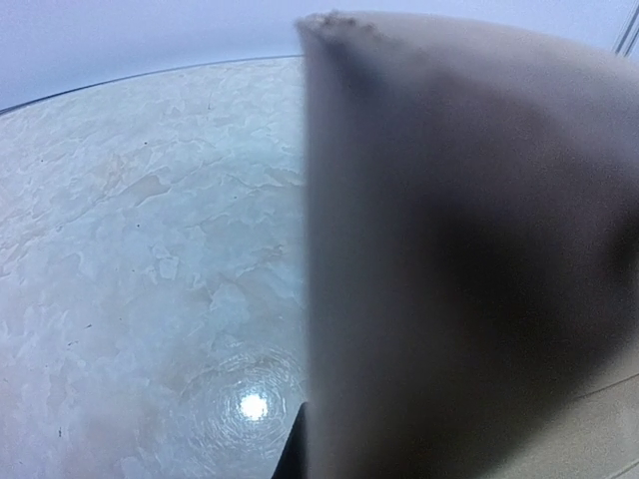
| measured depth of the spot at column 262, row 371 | 0.190 meters |
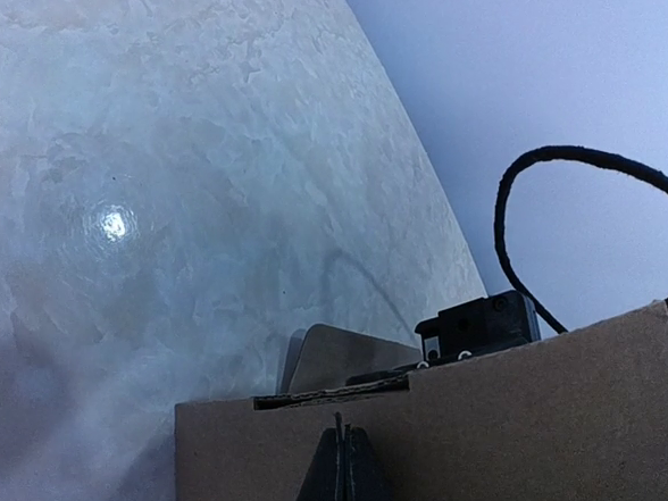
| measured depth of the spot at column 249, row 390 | 0.199 meters |
